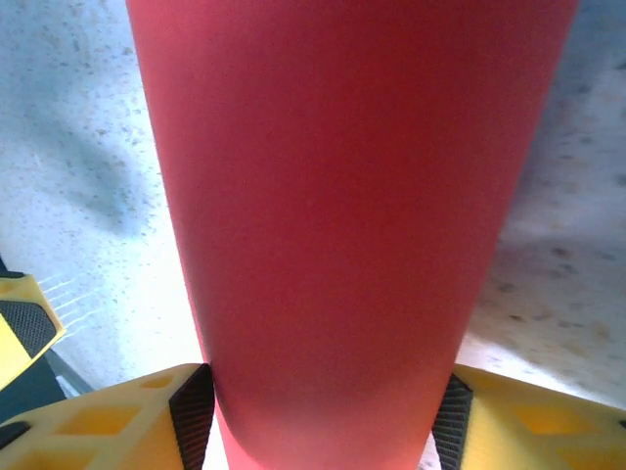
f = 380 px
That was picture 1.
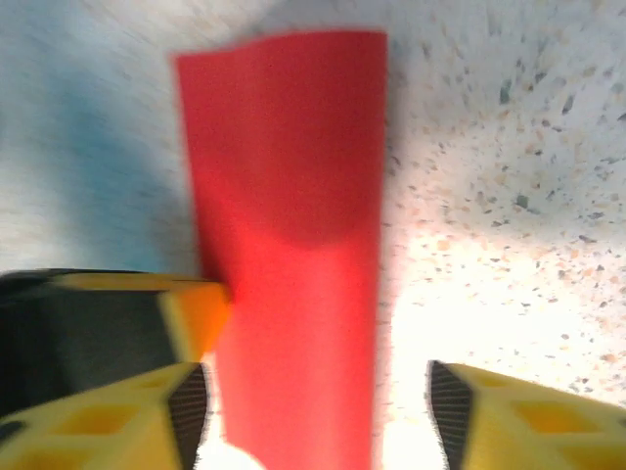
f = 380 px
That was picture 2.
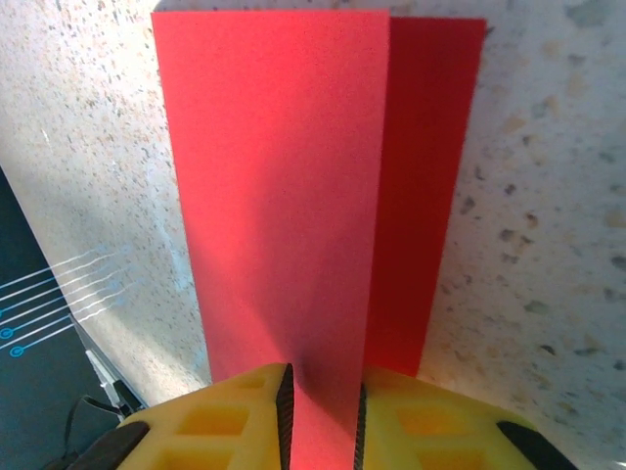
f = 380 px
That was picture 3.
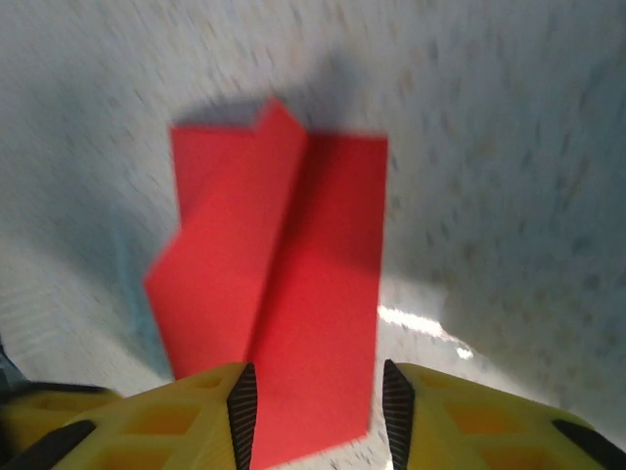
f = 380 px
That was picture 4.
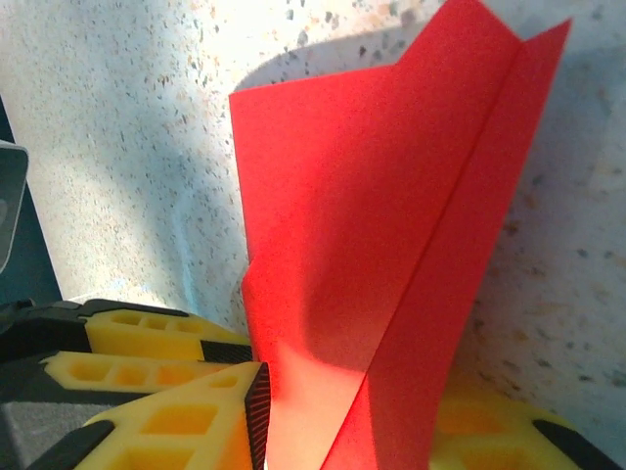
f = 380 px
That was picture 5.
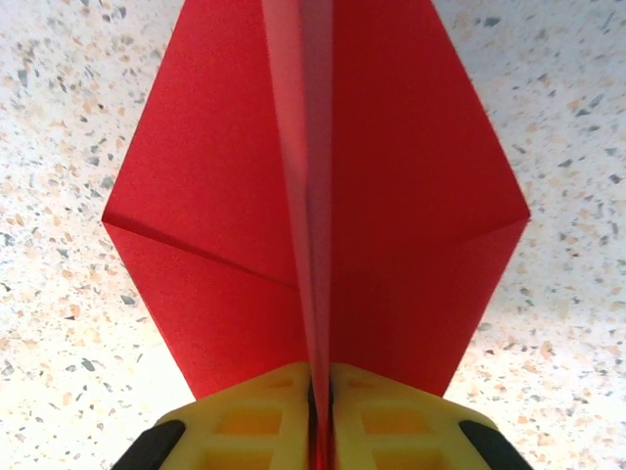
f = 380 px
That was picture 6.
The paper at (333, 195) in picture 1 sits 6 cm from the camera.
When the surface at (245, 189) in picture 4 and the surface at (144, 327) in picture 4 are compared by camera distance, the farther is the surface at (144, 327) in picture 4.
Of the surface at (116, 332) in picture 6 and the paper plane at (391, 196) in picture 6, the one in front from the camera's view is the paper plane at (391, 196) in picture 6.
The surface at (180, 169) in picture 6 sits 10 cm from the camera.
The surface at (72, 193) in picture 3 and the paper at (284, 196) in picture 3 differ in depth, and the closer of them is the paper at (284, 196) in picture 3.
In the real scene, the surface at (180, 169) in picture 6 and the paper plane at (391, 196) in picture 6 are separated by 6 cm, point to point.
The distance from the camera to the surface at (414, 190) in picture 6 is 10 cm.
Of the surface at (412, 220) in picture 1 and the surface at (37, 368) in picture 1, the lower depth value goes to the surface at (412, 220) in picture 1.
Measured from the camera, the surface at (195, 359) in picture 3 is 22 cm away.
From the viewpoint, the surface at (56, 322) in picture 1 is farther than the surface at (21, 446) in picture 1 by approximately 10 cm.
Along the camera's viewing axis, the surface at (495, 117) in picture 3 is 6 cm out.
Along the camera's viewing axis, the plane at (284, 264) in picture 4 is 13 cm out.
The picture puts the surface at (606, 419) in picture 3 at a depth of 6 cm.
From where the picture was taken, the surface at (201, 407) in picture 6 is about 7 cm away.
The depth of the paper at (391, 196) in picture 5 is 8 cm.
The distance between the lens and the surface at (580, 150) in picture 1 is 7 cm.
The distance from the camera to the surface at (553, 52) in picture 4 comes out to 7 cm.
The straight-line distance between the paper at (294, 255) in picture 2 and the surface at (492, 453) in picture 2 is 9 cm.
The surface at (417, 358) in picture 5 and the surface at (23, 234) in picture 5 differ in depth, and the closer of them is the surface at (417, 358) in picture 5.
